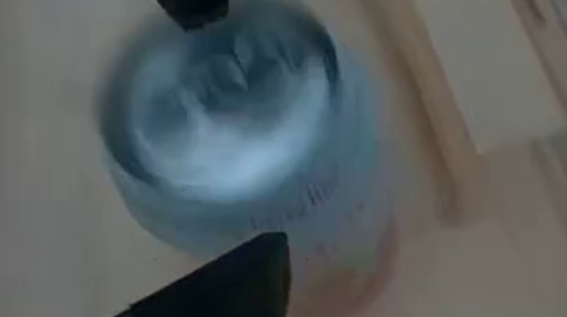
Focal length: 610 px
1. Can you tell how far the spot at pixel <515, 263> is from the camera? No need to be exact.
Approx. 23 cm
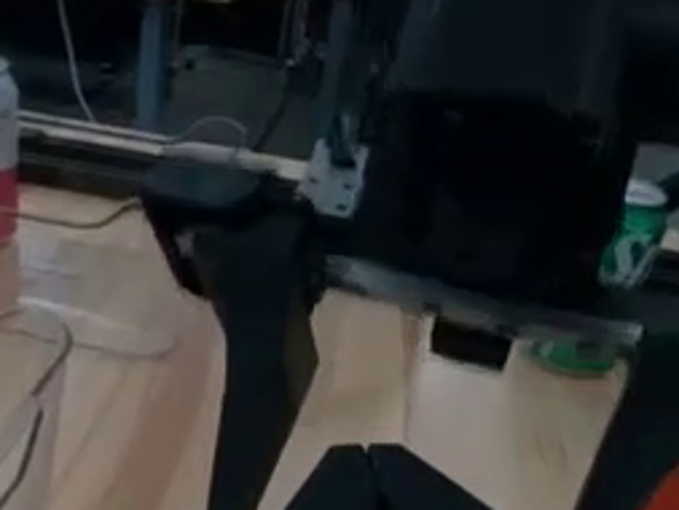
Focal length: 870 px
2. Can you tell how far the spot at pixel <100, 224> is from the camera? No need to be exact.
Approx. 67 cm
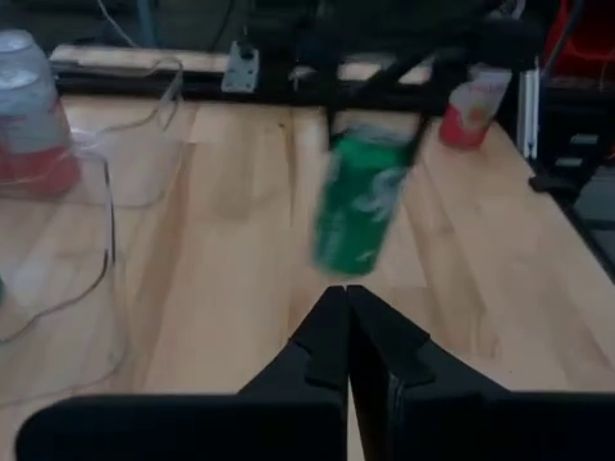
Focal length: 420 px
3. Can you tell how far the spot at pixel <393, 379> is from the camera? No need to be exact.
Approx. 6 cm
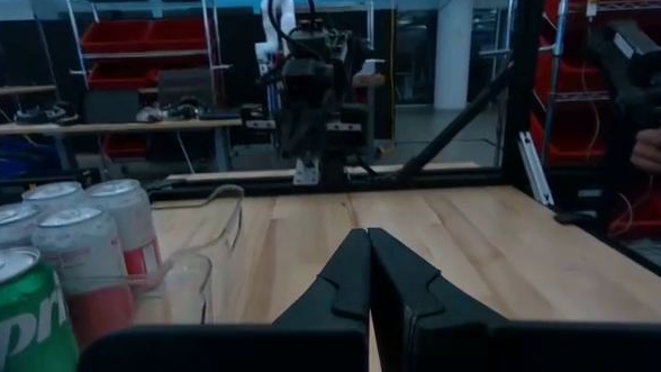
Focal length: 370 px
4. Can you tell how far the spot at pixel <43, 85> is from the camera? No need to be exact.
Approx. 344 cm
